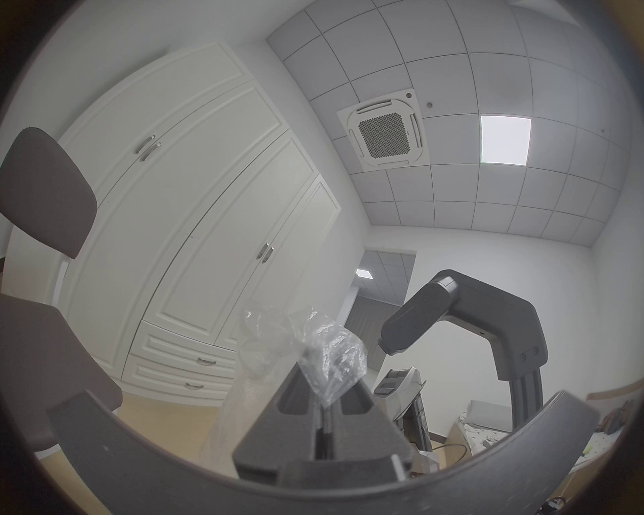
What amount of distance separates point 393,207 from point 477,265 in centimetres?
155.3

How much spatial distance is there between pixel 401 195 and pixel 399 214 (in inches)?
16.32

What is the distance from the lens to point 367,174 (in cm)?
233.6

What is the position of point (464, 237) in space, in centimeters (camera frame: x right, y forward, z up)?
(216.5, 217.5, 32.3)

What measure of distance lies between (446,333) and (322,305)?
167.2 centimetres

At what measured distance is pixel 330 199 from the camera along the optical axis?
54.35 inches

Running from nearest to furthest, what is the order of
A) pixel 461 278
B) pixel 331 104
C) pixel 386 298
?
pixel 461 278 < pixel 331 104 < pixel 386 298

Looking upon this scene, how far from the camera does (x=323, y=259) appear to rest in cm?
225.0

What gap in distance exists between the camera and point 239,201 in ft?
2.703

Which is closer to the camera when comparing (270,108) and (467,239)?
(270,108)

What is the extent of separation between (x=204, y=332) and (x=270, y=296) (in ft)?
1.443

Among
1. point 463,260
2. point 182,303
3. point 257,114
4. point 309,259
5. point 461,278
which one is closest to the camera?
point 461,278

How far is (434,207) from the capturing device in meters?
2.215

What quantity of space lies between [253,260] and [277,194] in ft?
1.370

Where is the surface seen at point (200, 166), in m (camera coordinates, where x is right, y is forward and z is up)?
(-0.555, 0.640, 0.424)

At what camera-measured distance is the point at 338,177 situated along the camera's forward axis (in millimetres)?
2305

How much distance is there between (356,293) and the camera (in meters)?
6.937

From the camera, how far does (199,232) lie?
2.280ft

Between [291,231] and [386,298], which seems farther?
[386,298]

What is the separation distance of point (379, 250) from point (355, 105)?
7.473 ft

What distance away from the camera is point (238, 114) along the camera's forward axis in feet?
2.304

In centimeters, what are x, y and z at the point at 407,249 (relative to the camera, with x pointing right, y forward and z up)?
(140.4, 266.3, 15.5)
